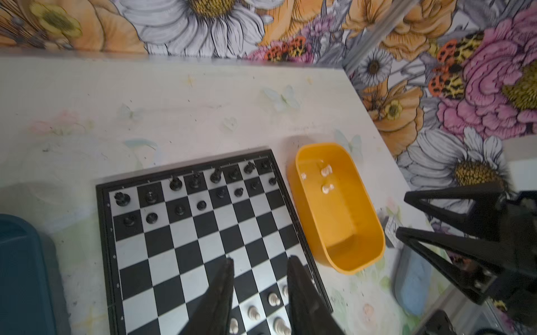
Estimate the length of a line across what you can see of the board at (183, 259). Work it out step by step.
Physical span ≈ 32.0 cm
Edge pixels: (105, 276), (303, 235)
Span in the image = √((303 - 105)² + (276 - 235)²) = 202 px
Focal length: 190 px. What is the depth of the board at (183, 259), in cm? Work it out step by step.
Distance = focal length × physical span / span in the image = 190 × 32.0 / 202 = 30.1 cm
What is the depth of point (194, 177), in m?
0.343
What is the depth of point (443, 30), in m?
0.523
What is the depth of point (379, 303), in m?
0.408
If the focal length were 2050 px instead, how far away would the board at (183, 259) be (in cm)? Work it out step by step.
Distance = focal length × physical span / span in the image = 2050 × 32.0 / 202 = 324.8 cm
